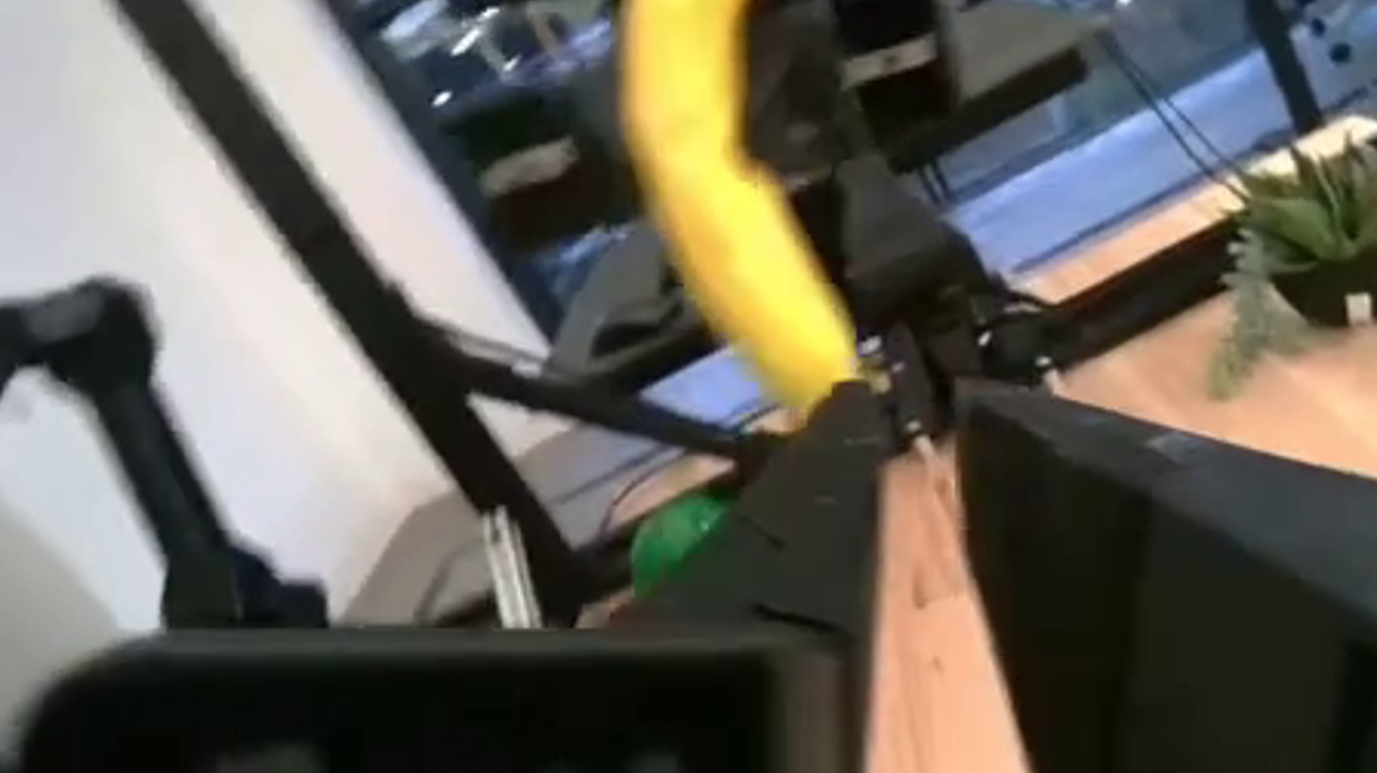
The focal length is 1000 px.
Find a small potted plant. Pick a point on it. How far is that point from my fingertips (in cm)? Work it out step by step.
Where the fingertips would meet: at (923, 415), depth ~ 10.9 cm
Small potted plant: at (1332, 214), depth ~ 59.0 cm
Ahead = object depth - fingertip depth = 59.0 - 10.9 = 48.1 cm
Right of the fingertips ~ 29.0 cm
Down from the fingertips ~ -3.7 cm
Total distance = sqrt(ahead**2 + right**2 + down**2) = sqrt(48.1**2 + 29.0**2 + (-3.7)**2) = 56.3 cm
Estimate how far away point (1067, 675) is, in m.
0.072
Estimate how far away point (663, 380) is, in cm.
113.1
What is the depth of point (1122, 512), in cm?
7.0
